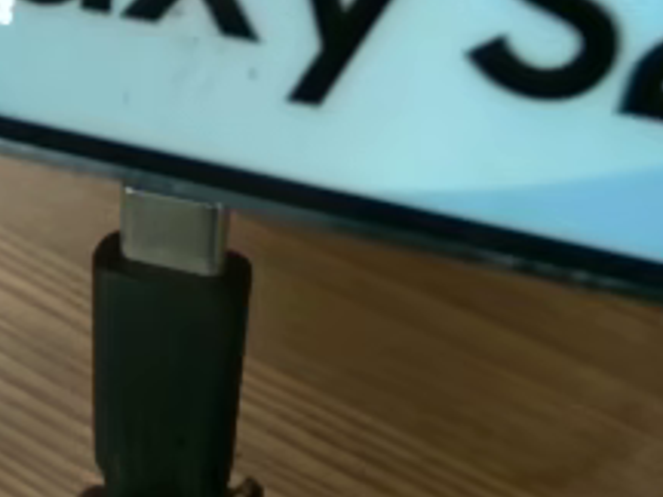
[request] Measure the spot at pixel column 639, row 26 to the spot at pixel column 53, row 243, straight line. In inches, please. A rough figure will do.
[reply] 14in
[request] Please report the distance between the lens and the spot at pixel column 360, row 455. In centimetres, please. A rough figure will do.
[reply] 37cm
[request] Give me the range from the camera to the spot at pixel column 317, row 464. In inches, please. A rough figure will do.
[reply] 14in
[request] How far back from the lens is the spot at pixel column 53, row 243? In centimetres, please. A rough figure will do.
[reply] 38cm
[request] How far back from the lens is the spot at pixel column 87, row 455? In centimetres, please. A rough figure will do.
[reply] 38cm
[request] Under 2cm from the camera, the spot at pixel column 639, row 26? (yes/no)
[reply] no
